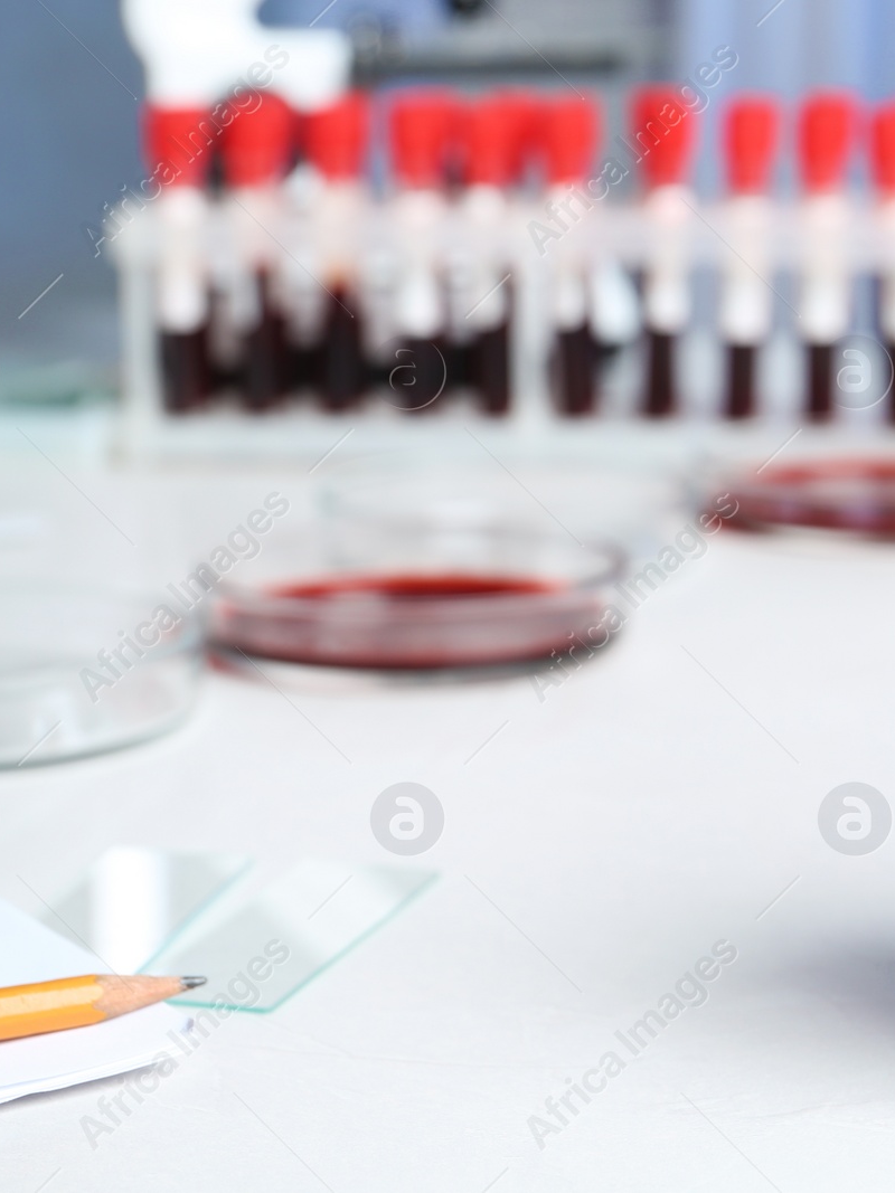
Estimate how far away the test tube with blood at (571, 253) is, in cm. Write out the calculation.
Edges: (571, 92), (571, 415)
Real size ~ 6.6 cm
Apparent size = 415 - 92 = 323 px
Focal length ~ 4870 px
Depth = focal length * real size / apparent size = 4870 * 6.6 / 323 = 99.5 cm
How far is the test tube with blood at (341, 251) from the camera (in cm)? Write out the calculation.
Edges: (335, 101), (335, 410)
Real size ~ 6.4 cm
Apparent size = 410 - 101 = 309 px
Depth = focal length * real size / apparent size = 4870 * 6.4 / 309 = 100.9 cm
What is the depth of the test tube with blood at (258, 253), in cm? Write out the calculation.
Edges: (256, 91), (256, 410)
Real size ~ 6.6 cm
Apparent size = 410 - 91 = 319 px
Depth = focal length * real size / apparent size = 4870 * 6.6 / 319 = 100.8 cm
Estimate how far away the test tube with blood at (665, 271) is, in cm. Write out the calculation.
Edges: (661, 83), (661, 417)
Real size ~ 6.8 cm
Apparent size = 417 - 83 = 334 px
Depth = focal length * real size / apparent size = 4870 * 6.8 / 334 = 99.1 cm
